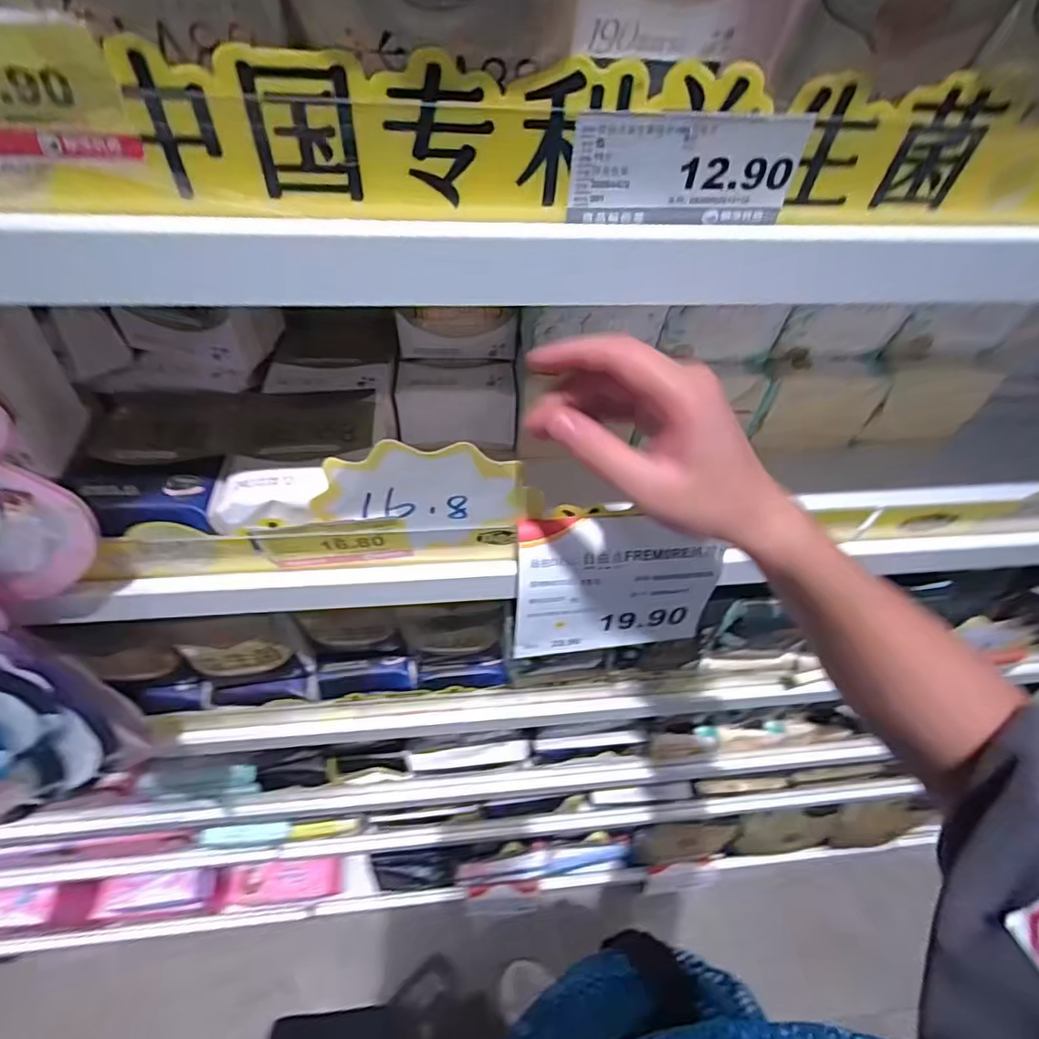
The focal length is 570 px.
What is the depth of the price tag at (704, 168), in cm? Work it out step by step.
Edges: (571, 168), (798, 168)
Actual span ~ 8.7 cm
Span in the image = 798 - 571 = 227 px
Depth = focal length * actual span / span in the image = 570 * 8.7 / 227 = 21.8 cm
